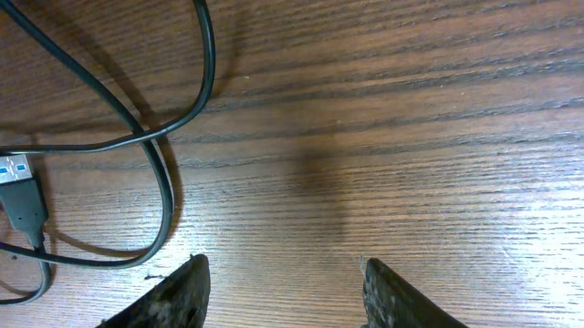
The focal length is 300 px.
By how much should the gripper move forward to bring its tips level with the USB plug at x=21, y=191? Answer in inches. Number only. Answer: 2.1
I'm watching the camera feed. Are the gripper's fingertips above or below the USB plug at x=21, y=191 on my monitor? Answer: below
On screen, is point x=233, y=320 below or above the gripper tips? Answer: below
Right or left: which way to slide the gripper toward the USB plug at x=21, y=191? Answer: left
